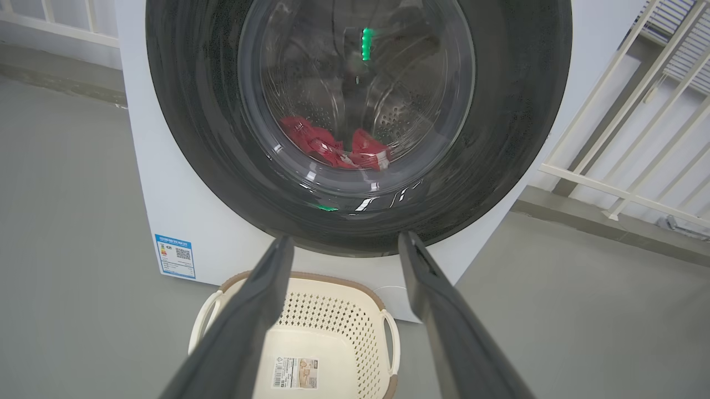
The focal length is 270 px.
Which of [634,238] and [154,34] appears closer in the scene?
[154,34]

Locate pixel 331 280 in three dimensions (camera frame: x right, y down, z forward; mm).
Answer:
(-39, 156, 487)

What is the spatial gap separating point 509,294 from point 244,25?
0.875 m

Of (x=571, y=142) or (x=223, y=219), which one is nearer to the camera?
(x=223, y=219)

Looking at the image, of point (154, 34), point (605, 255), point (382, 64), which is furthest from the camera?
point (605, 255)

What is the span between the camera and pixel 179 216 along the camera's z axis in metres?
0.425

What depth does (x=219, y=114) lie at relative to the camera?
13.16 inches

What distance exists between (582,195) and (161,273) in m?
1.778

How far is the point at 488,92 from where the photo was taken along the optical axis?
1.037ft

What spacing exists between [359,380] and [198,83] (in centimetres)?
50.7

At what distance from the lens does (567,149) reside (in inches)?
48.75

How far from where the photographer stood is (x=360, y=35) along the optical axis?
0.337m

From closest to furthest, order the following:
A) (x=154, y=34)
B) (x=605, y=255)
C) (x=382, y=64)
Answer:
(x=154, y=34)
(x=382, y=64)
(x=605, y=255)

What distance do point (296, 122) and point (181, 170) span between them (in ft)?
0.588

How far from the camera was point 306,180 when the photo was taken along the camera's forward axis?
406 mm

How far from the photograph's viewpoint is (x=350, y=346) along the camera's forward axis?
1.681 feet

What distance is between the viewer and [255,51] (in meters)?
0.332

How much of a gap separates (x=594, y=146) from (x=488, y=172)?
1.187m

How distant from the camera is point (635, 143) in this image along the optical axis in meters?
1.173

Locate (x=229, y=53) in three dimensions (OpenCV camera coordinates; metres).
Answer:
(-0.144, -0.163, 0.312)

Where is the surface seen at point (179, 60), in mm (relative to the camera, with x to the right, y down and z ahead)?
(-188, -145, 288)

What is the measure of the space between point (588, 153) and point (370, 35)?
1.292 m

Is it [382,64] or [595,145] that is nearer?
[382,64]
